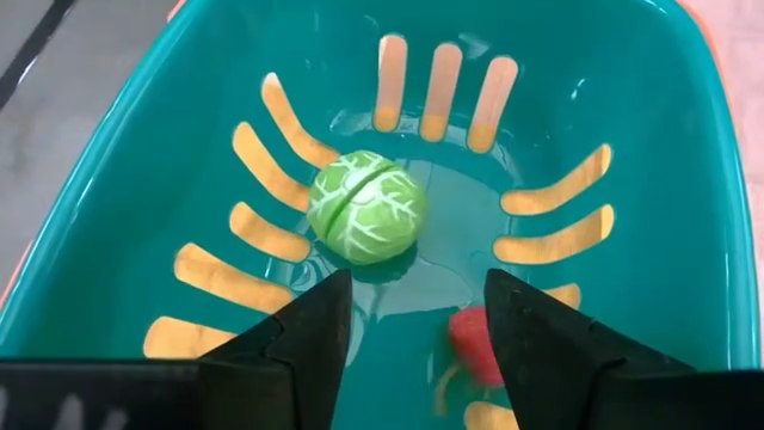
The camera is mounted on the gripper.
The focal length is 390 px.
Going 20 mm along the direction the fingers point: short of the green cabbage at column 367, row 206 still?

Yep

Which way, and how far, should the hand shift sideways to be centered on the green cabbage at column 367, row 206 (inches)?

left: 0.7

